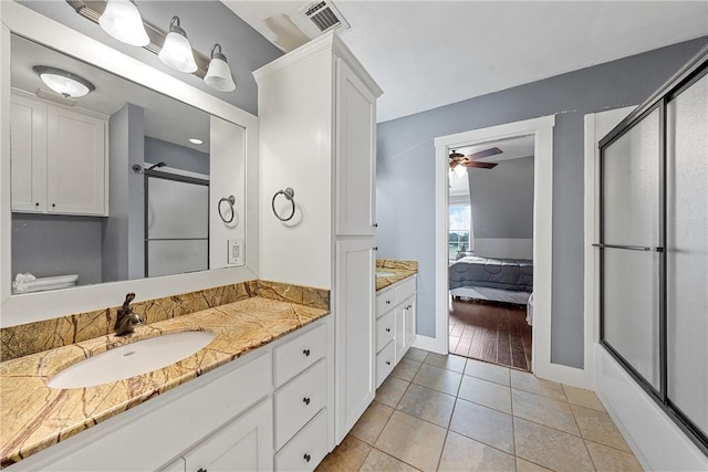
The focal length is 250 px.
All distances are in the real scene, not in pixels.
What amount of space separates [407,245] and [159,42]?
2356 mm

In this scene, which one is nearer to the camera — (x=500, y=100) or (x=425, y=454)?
(x=425, y=454)

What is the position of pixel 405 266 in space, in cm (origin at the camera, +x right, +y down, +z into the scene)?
(55, 33, 271)

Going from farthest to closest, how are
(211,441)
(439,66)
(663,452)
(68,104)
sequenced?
(439,66)
(663,452)
(68,104)
(211,441)

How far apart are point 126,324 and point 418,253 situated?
7.53 feet

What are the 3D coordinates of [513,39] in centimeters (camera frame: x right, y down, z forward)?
(107, -132, 169)

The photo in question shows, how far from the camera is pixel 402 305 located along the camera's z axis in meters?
2.24

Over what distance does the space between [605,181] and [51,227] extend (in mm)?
3071

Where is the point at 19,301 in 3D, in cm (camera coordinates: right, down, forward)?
(-106, 21, 81)

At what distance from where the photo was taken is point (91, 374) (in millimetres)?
819

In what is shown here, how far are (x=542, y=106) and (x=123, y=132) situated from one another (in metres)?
2.82

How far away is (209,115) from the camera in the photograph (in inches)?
52.7

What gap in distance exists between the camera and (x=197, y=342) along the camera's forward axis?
3.41 ft

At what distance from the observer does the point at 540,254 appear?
83.3 inches

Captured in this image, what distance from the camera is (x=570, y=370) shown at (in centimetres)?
201

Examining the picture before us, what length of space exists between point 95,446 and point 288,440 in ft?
2.26

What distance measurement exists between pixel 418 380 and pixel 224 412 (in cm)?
171

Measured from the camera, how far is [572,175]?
6.59ft

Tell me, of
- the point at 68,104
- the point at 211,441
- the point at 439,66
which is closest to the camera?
the point at 211,441

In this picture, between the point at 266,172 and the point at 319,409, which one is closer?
the point at 319,409

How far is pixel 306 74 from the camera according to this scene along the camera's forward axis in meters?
1.34

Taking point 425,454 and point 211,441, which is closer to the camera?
point 211,441

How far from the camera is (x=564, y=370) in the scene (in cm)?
203
